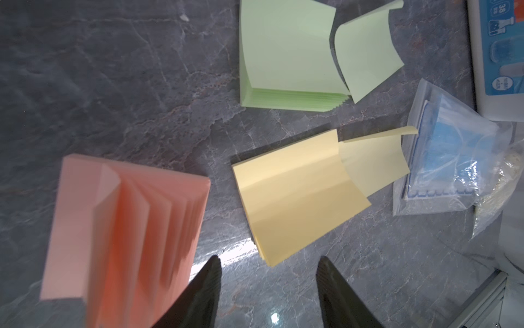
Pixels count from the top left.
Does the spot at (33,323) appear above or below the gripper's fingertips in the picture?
Below
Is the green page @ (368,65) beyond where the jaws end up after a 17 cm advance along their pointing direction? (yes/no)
No
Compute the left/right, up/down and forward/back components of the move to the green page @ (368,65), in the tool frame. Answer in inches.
right by 4 / up by 3 / forward by 5
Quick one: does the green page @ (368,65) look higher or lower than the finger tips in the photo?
Higher
